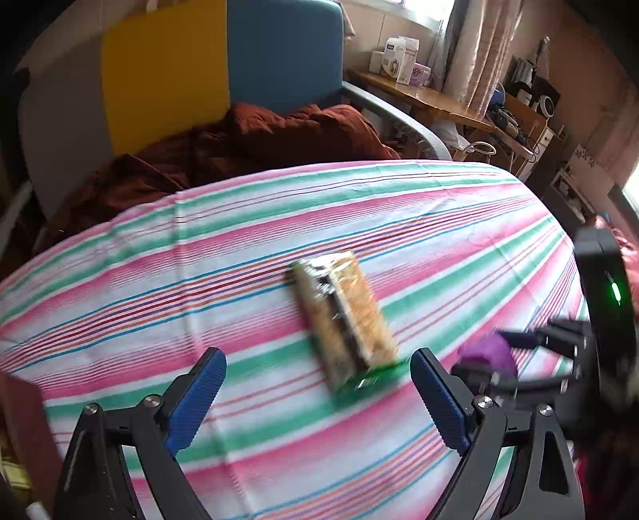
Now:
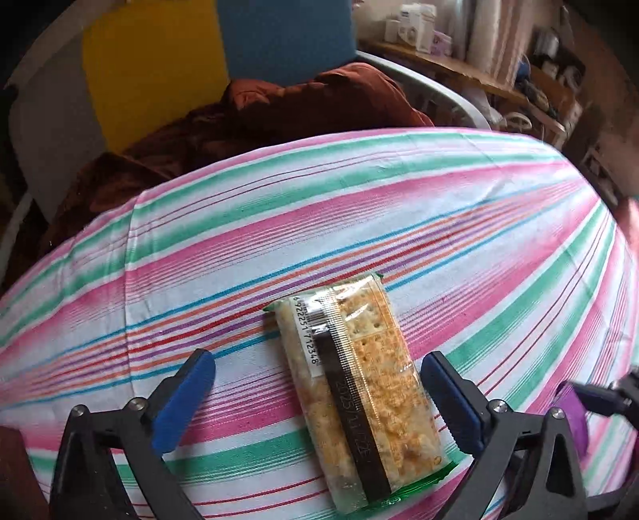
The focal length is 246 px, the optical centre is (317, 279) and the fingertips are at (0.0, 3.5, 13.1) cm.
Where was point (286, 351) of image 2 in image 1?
[302, 286]
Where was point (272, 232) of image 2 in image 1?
[285, 227]
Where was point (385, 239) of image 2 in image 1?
[356, 234]
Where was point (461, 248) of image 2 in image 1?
[406, 242]
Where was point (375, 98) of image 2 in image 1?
[355, 137]
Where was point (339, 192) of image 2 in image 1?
[327, 205]
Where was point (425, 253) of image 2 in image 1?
[381, 244]
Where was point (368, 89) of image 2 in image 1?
[350, 130]
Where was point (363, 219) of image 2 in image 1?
[343, 222]
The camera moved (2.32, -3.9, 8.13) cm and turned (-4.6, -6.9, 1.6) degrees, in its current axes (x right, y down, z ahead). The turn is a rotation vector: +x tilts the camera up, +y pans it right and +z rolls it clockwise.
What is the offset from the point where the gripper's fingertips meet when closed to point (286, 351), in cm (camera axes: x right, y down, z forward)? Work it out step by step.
Same point in image 1: (302, 286)
Lens distortion: small
Corrected for the turn = (302, 286) rotated by (4.6, 6.9, -1.6) degrees = (332, 266)
Parallax in y = 266 − 351 = -85 px
Pixels from centre = 266 − 279 = -13 px
Depth = (focal length × move down − pixels from centre × move ahead) / parallax = (246 × (-3.9) − (-13) × 8.13) / (-85) = (-959.4 − (-105.69)) / (-85) = -853.71 / (-85) = 10.0 cm
Right of the camera = (x − centre x) × depth / focal length = (286 − 317) × 10.0 / 246 = -1.3 cm
Down from the camera = (y − centre y) × depth / focal length = (351 − 279) × 10.0 / 246 = 2.9 cm
Offset = (right, down, depth) − fingertips = (-1.3, 2.9, 10.0) − (0.0, 3.5, 13.1) = (-1.3, -0.6, -3.1) cm
Between the fingers? maybe
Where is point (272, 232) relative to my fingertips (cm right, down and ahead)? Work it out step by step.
Same point in image 1: (285, 227)
Lens distortion: small
Corrected for the turn = (285, 227) rotated by (4.6, 6.9, -1.6) degrees = (313, 207)
Parallax in x = 313 − 272 = 41 px
Pixels from centre = 313 − 317 = -4 px
Depth = (focal length × move right − pixels from centre × move ahead) / parallax = (246 × 2.32 − (-4) × 8.13) / 41 = (570.72 − (-32.52)) / 41 = 603.24 / 41 = 14.7 cm
Right of the camera = (x − centre x) × depth / focal length = (272 − 317) × 14.7 / 246 = -2.7 cm
Down from the camera = (y − centre y) × depth / focal length = (232 − 279) × 14.7 / 246 = -2.8 cm
Offset = (right, down, depth) − fingertips = (-2.7, -2.8, 14.7) − (0.0, 3.5, 13.1) = (-2.7, -6.3, 1.6) cm
Between the fingers? no
